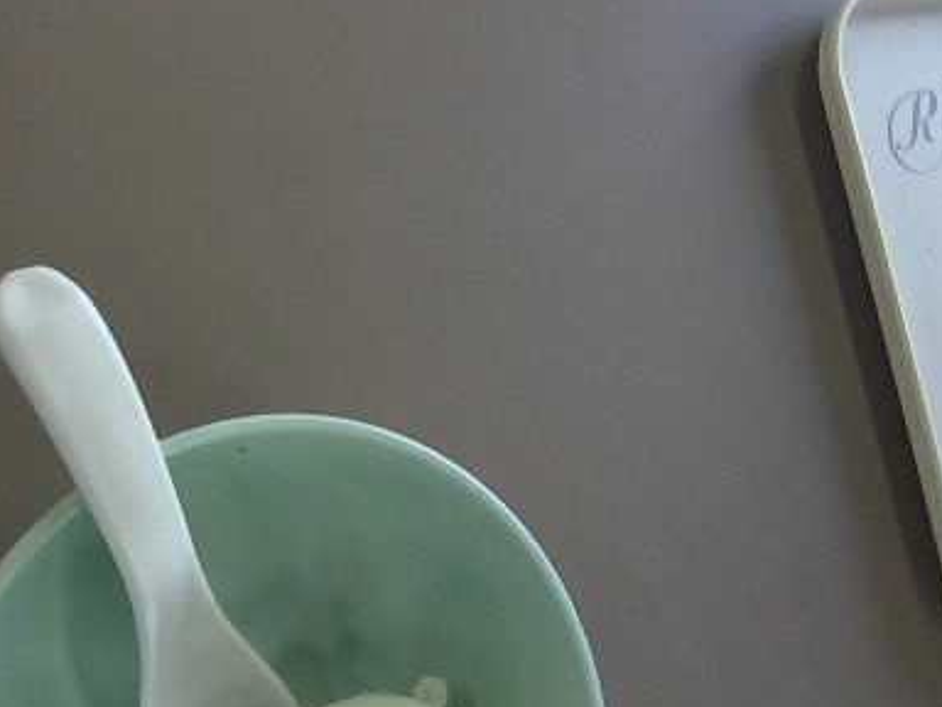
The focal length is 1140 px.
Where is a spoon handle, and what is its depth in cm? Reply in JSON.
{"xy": [47, 327], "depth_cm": 21.0}
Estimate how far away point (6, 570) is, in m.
0.203
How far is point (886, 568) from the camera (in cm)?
33.3
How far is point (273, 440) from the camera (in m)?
0.223
